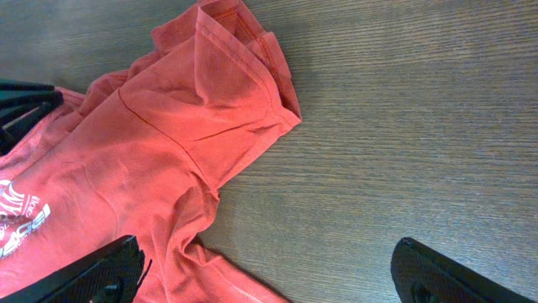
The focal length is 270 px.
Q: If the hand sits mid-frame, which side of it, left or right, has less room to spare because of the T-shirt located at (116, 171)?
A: left
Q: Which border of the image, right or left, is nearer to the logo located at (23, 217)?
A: left
